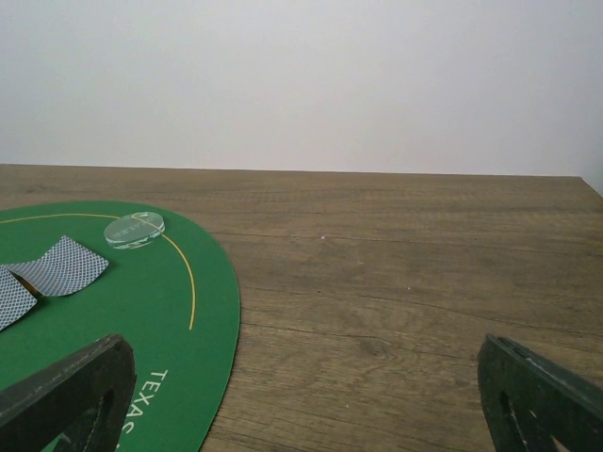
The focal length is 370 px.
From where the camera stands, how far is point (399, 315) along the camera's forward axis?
0.904ft

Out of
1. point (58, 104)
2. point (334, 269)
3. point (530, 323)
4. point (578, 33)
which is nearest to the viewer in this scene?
point (530, 323)

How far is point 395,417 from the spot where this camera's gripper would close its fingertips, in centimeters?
14.7

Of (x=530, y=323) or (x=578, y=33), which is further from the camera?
(x=578, y=33)

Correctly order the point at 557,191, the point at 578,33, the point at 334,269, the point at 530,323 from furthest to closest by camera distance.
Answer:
the point at 557,191 → the point at 578,33 → the point at 334,269 → the point at 530,323

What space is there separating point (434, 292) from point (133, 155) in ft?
1.588

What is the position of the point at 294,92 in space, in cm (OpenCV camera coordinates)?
(-0.7, -17.0, 46.9)

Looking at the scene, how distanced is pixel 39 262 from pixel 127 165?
25.8cm

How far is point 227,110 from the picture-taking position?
0.499 m

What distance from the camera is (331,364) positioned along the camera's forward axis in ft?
0.794

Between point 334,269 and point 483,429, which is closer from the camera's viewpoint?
point 483,429

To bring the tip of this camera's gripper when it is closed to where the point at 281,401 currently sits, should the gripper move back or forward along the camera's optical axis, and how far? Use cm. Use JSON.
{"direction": "forward", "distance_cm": 12.6}

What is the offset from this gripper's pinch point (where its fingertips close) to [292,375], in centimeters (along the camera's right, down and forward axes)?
(-0.6, 6.2, 14.1)

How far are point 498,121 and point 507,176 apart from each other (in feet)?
0.243

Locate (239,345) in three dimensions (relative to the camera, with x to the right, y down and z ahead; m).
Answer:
(-0.043, 0.085, 0.260)

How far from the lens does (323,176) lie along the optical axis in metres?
0.502

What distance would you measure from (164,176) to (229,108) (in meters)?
0.138

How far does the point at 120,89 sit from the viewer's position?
51.3 centimetres

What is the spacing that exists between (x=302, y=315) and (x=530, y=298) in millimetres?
178

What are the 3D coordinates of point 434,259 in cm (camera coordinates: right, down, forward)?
(12.2, 3.0, 33.2)

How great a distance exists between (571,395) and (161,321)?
271 mm

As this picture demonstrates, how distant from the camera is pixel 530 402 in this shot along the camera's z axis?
7.2 cm

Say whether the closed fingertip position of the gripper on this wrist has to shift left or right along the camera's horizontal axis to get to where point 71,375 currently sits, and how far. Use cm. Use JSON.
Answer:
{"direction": "left", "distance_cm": 4.6}

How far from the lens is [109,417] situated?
0.084 m

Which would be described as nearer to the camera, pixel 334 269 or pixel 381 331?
pixel 381 331

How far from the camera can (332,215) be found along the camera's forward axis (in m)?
0.409

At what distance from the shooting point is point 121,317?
28.8cm
